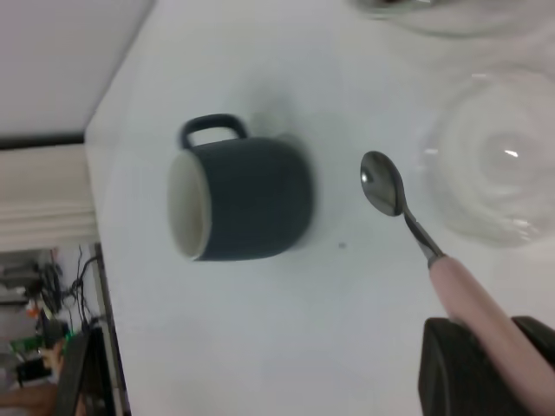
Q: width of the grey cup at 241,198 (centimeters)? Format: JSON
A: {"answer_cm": 10.9}
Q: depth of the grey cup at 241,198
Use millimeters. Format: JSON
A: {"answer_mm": 351}
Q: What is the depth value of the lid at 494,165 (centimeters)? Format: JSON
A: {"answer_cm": 26.1}
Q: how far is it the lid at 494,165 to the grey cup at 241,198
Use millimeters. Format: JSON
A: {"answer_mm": 158}
